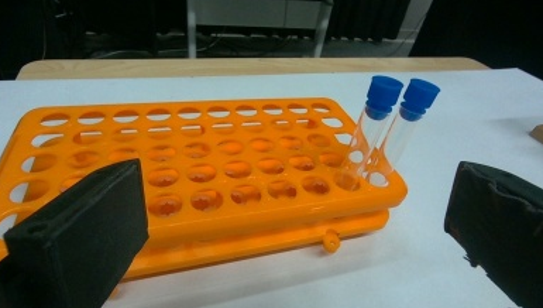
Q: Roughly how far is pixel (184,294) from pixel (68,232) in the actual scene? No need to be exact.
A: They're about 14 cm apart.
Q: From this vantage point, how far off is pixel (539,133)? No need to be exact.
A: Roughly 38 cm from the viewpoint.
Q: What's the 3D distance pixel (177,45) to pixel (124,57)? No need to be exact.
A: Somewhere around 35 cm.
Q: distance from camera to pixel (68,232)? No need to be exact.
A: Around 6 cm.
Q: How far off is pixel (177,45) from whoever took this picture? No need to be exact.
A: Estimated at 196 cm.
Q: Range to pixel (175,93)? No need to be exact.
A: It's about 34 cm away.
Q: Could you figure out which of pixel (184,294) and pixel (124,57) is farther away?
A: Pixel (124,57) is further.
